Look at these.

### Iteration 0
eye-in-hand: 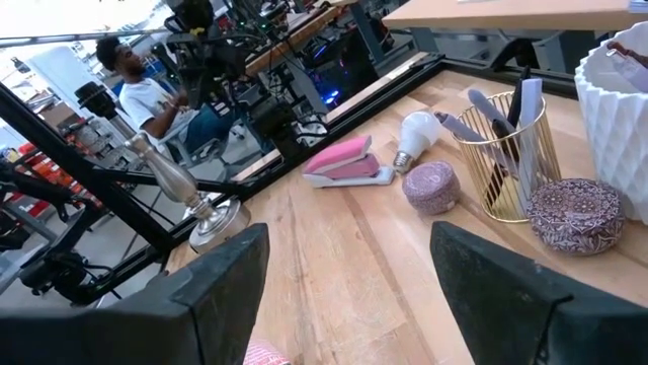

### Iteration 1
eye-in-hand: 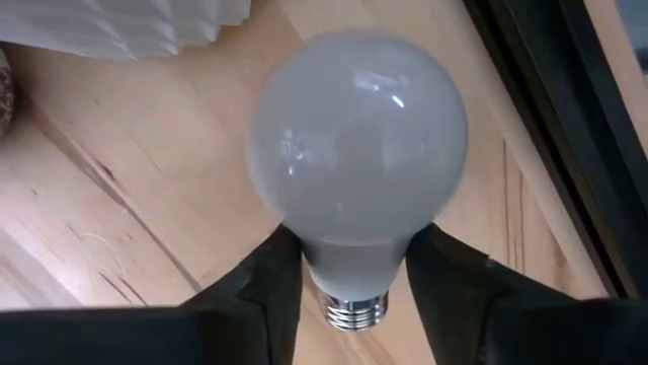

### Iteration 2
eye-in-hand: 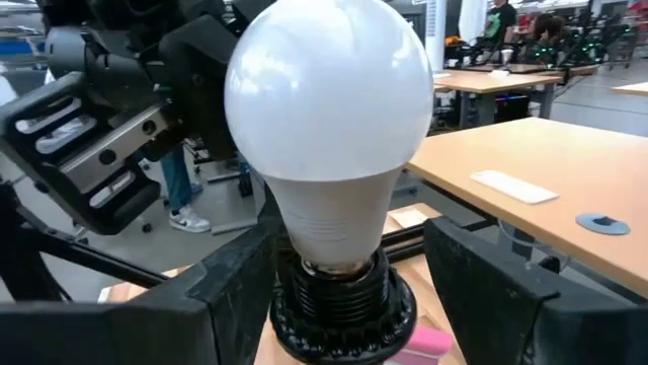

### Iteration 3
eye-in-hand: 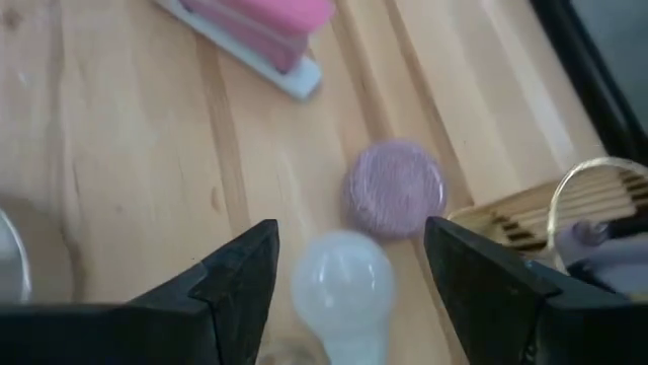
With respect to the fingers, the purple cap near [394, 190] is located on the right.
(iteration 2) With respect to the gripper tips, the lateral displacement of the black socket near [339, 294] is 0.5 centimetres to the left.
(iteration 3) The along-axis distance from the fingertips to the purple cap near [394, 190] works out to 8.0 centimetres.
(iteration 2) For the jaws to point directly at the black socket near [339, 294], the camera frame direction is down.
